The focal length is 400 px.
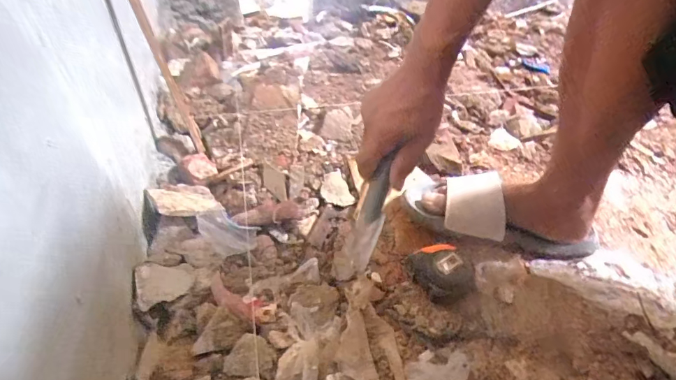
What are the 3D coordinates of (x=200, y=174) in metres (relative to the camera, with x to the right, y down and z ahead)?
(-0.224, -0.025, 0.649)

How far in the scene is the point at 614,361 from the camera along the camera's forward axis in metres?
0.44

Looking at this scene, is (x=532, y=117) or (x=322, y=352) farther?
(x=532, y=117)

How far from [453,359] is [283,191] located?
341 millimetres

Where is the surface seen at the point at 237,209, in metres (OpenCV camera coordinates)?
(-0.157, 0.030, 0.617)

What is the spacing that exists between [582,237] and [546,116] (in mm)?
415

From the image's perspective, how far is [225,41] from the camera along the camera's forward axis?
1.02 m

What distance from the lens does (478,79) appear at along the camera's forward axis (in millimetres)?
902

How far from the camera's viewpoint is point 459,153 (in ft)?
2.29

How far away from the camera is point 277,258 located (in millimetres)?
556

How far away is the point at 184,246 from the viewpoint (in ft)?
1.76

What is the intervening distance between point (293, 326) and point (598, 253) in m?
0.42

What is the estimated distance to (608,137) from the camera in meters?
0.43

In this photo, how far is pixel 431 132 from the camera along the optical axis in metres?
0.40

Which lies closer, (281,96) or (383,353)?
(383,353)

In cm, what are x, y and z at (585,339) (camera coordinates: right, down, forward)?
(28.2, 17.0, 45.2)

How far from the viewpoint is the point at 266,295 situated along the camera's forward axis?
18.91 inches

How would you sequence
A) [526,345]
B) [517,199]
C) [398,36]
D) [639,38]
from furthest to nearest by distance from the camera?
[398,36] → [517,199] → [526,345] → [639,38]

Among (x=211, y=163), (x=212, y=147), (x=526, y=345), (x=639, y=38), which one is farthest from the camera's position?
(x=212, y=147)

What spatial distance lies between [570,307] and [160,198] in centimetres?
54.7

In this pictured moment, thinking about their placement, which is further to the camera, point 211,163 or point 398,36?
point 398,36

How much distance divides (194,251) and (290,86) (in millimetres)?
434

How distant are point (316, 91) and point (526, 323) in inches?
23.14
